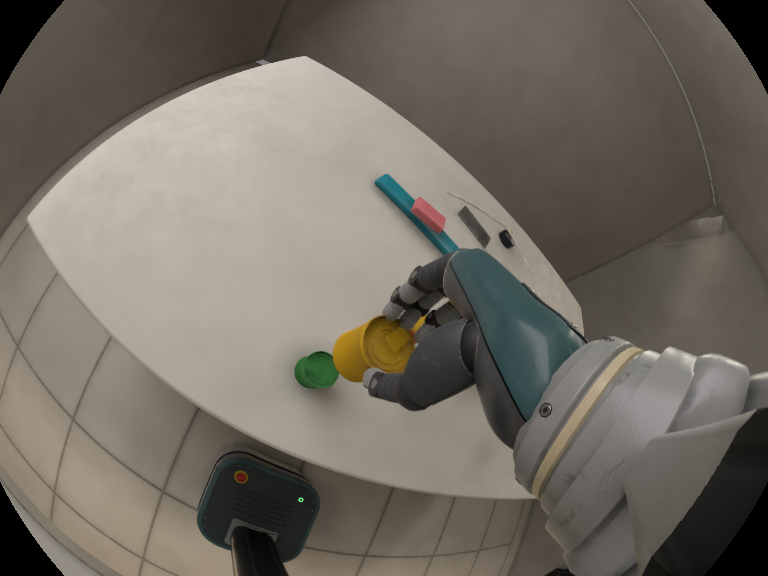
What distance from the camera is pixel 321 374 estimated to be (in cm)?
31.8

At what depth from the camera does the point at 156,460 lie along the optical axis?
1.884 ft

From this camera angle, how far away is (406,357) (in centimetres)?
20.2

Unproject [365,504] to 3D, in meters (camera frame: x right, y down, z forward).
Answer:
(-0.090, 1.056, 0.954)

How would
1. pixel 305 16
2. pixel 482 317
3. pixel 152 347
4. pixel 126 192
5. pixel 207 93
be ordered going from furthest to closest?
1. pixel 305 16
2. pixel 207 93
3. pixel 126 192
4. pixel 152 347
5. pixel 482 317

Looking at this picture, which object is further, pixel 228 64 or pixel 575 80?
pixel 228 64

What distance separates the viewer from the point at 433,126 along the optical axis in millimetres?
1986

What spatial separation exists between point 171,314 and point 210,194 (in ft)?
0.712

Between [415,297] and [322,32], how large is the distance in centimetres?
266.3

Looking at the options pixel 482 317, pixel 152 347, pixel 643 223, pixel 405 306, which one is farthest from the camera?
pixel 643 223

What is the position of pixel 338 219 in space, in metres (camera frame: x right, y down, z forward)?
(-0.089, -0.134, 0.491)

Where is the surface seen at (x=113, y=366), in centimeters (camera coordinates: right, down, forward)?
(-110.1, 32.0, 60.4)

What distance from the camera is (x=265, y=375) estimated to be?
1.057 ft

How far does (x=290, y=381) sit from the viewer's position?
1.110 feet

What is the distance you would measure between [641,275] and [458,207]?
2693mm

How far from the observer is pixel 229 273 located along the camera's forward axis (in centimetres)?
34.2

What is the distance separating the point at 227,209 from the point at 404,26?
2197 millimetres

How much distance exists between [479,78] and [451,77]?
230 millimetres

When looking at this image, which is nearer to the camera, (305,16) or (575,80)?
(575,80)

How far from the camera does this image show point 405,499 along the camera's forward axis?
3.478 ft

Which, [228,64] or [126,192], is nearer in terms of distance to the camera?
[126,192]

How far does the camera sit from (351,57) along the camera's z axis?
1.630m

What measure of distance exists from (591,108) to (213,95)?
2.478 metres
